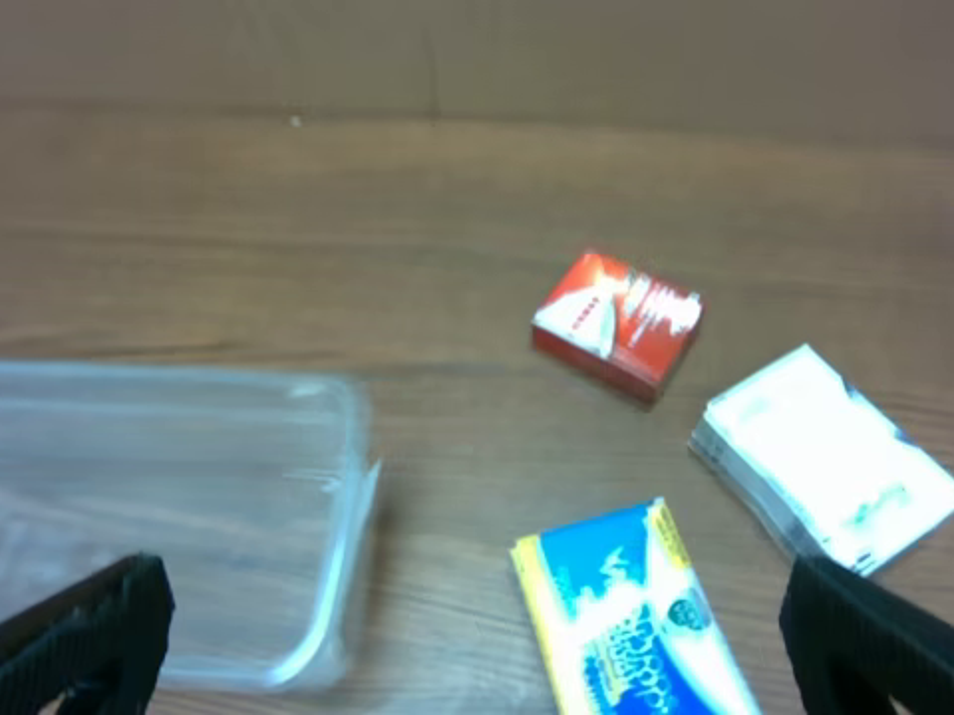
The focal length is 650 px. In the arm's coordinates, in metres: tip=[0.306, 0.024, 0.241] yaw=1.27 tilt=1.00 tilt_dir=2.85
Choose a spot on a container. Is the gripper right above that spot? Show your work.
Container: pixel (42, 467)
Spot straight below the gripper: (480, 711)
Error right in the image ≈ -0.268 m
Error up in the image ≈ 0.131 m
Image right, in the arm's axes = (cos(yaw), sin(yaw)) = (cos(1.27), sin(1.27)) = (0.296, 0.955)
Image up, in the arm's axes = (-sin(yaw), cos(yaw)) = (-0.955, 0.296)
Move = error right × image right + error up × image up = -0.268 × (0.296, 0.955) + 0.131 × (-0.955, 0.296) = (-0.204, -0.217) m
New position = tip + move = (0.306, 0.024) + (-0.204, -0.217) = (0.102, -0.193) m
Distance to move = √((-0.204)² + (-0.217)²) = 0.298 m
Lined up (within 0.02 m)? 0.298 ≥ 0.02, so no
